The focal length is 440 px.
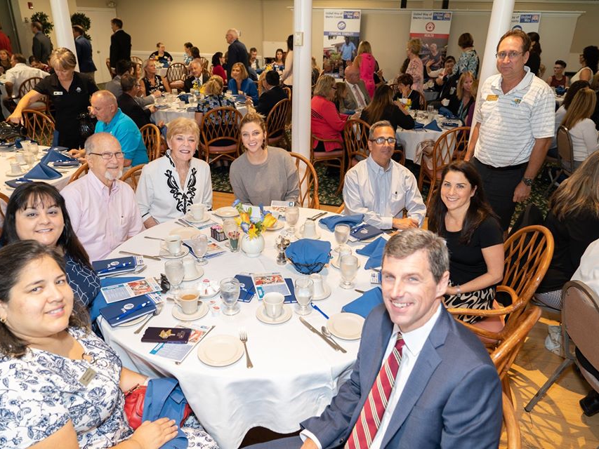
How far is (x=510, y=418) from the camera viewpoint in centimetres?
131

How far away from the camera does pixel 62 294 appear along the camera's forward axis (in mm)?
1421

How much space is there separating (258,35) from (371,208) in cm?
1334

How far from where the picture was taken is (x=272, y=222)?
97.8 inches

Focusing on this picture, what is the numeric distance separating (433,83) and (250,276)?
975 cm

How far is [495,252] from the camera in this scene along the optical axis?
2.33 metres

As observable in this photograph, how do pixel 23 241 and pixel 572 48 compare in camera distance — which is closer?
pixel 23 241

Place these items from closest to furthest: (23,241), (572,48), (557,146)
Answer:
1. (23,241)
2. (557,146)
3. (572,48)

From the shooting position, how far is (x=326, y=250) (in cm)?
218

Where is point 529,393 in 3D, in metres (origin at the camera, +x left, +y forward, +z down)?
(-1.42, 2.68, 1.04)

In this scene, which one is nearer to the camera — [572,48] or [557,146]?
[557,146]

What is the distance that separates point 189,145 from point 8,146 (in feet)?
7.02

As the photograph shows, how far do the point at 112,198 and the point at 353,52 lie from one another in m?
10.9

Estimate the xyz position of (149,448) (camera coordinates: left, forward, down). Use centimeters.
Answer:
(52, 153, 79)

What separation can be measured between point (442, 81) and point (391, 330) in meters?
9.30

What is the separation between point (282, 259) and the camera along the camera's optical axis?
233 centimetres

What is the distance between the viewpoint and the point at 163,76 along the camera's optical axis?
33.2 feet

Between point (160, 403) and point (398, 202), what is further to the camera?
point (398, 202)

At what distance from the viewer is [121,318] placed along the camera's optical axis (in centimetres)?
180

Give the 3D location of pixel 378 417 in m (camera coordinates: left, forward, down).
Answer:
(-0.25, 1.40, 0.62)

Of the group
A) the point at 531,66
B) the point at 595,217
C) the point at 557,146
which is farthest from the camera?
the point at 531,66

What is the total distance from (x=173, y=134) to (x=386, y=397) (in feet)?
7.88

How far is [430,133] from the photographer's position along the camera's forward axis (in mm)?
5201
